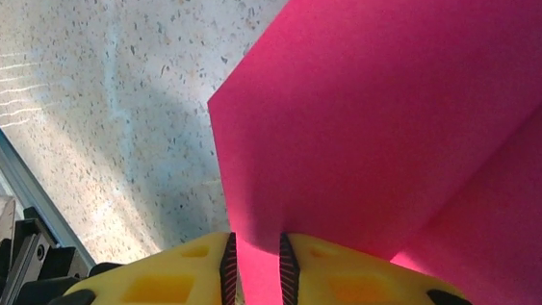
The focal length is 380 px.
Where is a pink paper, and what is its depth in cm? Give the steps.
Position in the image: (410, 54)
Endpoints: (291, 0), (474, 173)
Size in pixels = √((474 − 291)² + (173 − 0)²) = 252 px
True size ≈ 4.4 cm
Distance = focal length × true size / size in pixels = 380 × 4.4 / 252 = 6.6 cm
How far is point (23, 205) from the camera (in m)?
0.465
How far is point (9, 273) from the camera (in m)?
0.134
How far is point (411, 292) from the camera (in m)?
0.060
